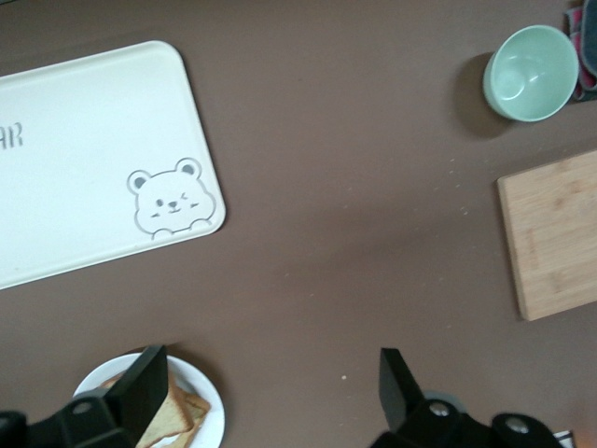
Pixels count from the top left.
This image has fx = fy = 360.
Question: Depth comparison between pixel (319, 42) and pixel (425, 309): which is farther?
Answer: Pixel (425, 309)

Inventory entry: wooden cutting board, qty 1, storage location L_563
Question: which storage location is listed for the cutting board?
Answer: L_563

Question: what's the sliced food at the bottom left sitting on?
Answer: a round white plate

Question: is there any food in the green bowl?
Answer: no, it's empty

Question: Depth estimate for the plate at (214, 420), please. [cm] A rough figure will do.
Answer: 56 cm

Question: distance camera pixel (214, 275)
[cm] A rough figure will do.
Answer: 54 cm

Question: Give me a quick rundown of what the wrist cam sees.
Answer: A brown tabletop seen from above, with a white tray with a bear drawing on the left and a wooden board on the right. A pale green bowl sits at the top right beside some dark patterned fabric, and a white plate of sliced bread is at the bottom left. Two black gripper fingers come in from the bottom edge.

